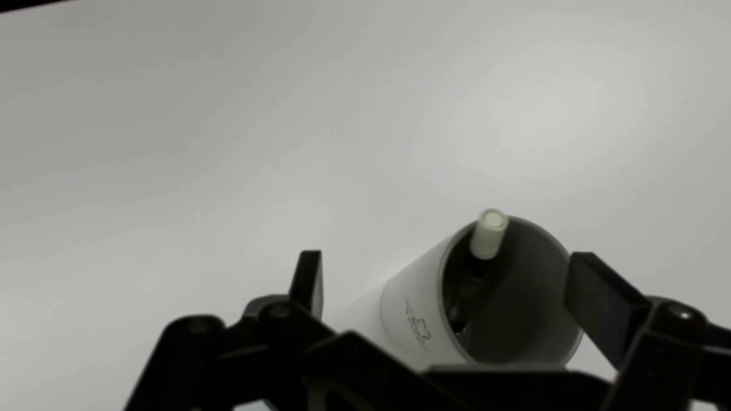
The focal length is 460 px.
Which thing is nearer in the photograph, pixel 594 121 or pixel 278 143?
pixel 278 143

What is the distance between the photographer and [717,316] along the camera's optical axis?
0.410 meters

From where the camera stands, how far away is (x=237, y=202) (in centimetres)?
33.4

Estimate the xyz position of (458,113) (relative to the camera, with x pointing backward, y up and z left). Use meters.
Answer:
(-0.401, 0.080, -0.081)

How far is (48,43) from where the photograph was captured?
334 millimetres

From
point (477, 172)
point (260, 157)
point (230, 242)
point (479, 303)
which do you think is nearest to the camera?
point (479, 303)

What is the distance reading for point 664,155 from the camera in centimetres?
44.7

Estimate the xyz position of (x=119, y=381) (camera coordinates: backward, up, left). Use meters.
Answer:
(-0.285, -0.111, 0.155)

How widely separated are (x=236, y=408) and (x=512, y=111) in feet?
1.087

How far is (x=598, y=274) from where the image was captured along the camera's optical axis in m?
0.139

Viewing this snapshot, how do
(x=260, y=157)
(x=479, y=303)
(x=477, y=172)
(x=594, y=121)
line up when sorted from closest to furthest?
1. (x=479, y=303)
2. (x=260, y=157)
3. (x=477, y=172)
4. (x=594, y=121)

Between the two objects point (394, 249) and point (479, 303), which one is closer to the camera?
point (479, 303)

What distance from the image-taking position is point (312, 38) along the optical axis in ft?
1.273

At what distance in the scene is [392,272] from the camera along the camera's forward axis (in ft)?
1.139

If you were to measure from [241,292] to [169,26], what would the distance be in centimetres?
21.7

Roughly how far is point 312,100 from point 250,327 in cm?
28.2

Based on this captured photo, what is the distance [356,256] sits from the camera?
344 millimetres

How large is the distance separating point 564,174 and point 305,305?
351 millimetres

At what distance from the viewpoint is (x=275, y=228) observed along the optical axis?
335mm

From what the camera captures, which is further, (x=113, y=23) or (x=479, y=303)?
(x=113, y=23)

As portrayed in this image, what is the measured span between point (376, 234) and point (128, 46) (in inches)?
9.33

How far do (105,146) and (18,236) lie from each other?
80 millimetres

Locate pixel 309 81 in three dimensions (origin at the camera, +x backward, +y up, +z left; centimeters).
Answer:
(-37.6, 10.2, 4.6)
